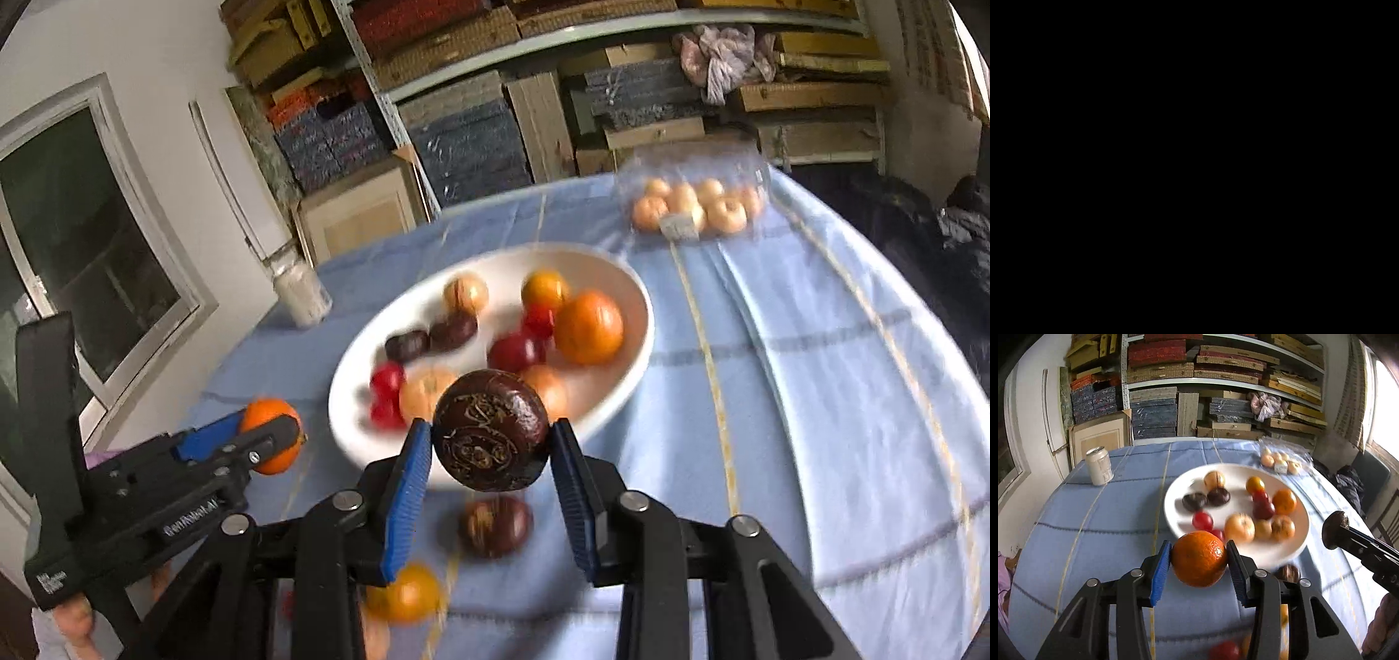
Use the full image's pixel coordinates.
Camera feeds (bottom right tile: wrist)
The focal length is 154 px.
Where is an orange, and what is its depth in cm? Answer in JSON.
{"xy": [1199, 558], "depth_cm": 10.2}
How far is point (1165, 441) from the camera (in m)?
1.243
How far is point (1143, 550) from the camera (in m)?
0.214
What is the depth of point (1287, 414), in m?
1.027
